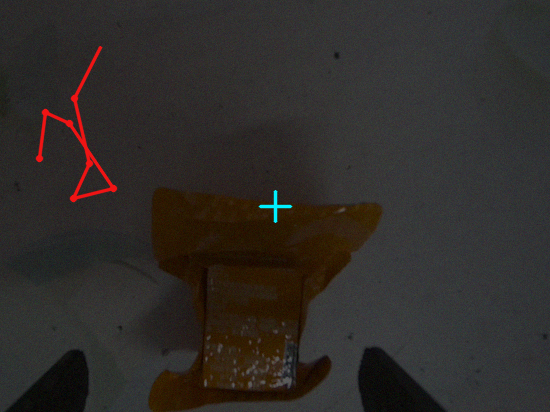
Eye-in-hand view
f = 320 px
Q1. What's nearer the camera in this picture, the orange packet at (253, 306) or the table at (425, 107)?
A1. orange packet

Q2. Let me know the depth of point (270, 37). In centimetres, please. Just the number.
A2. 11.6

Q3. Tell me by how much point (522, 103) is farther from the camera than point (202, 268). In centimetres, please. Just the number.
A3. 3.7

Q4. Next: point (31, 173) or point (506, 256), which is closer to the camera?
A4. point (31, 173)

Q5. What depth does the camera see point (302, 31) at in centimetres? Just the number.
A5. 11.8

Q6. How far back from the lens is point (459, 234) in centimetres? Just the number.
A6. 14.2

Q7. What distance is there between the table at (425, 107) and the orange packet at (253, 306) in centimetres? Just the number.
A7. 9.5

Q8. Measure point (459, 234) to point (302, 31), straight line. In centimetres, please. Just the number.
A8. 9.6

